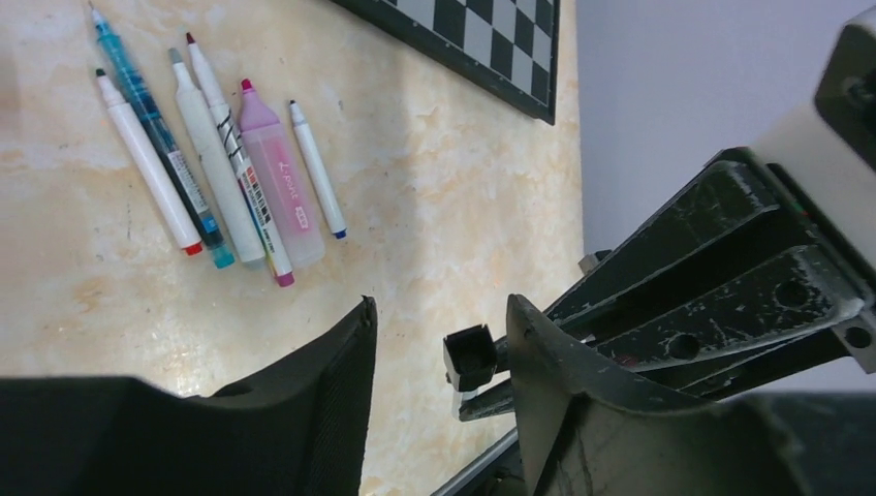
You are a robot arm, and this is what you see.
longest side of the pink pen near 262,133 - 10.2 cm.
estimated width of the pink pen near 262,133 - 2.1 cm.
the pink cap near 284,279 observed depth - 24.9 cm.
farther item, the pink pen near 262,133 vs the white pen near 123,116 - The pink pen.
